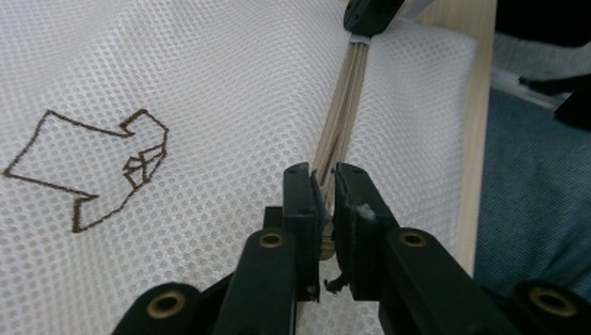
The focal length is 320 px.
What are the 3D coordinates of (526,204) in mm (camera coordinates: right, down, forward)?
(168, 27, 227)

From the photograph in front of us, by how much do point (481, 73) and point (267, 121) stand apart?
149 millimetres

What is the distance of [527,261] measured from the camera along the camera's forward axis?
0.738 feet

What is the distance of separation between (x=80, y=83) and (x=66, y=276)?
9.6 centimetres

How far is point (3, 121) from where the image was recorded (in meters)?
0.147

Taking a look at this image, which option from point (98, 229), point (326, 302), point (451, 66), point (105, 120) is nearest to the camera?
point (326, 302)

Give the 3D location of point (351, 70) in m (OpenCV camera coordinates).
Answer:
(0.033, -0.057, 0.185)

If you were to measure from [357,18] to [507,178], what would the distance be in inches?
6.36

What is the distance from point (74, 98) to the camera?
6.20 inches

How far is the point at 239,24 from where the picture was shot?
0.645 ft

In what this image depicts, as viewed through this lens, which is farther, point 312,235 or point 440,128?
point 440,128

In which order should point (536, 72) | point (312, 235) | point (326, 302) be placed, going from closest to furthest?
point (312, 235)
point (326, 302)
point (536, 72)

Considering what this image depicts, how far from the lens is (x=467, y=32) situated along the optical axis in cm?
22.6

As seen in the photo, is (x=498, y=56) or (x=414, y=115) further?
(x=498, y=56)

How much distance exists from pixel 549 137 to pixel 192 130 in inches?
10.04

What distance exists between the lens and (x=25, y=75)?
161 mm

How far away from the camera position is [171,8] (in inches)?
7.62

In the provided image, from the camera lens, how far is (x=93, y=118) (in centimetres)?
15.4

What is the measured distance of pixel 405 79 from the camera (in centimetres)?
18.5

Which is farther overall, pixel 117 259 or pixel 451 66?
pixel 451 66

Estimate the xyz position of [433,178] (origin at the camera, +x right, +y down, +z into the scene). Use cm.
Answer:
(7.1, 0.6, 16.2)

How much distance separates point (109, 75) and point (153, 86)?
0.077 feet

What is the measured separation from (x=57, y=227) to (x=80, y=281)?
0.026 meters
